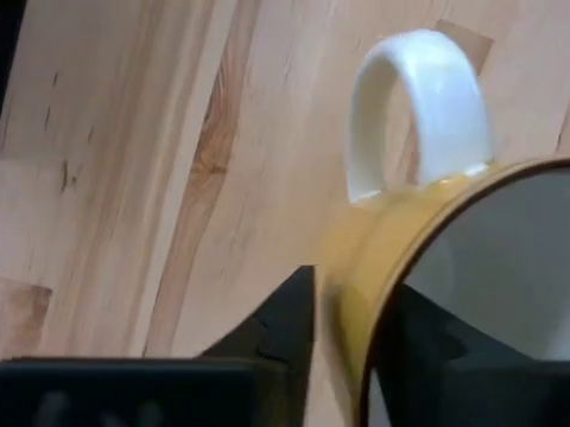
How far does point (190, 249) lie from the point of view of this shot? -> The depth is 7.1 in.
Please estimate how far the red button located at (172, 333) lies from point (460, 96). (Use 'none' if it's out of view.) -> none
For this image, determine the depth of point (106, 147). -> 6.8 in or so.
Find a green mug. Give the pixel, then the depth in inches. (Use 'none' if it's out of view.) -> none
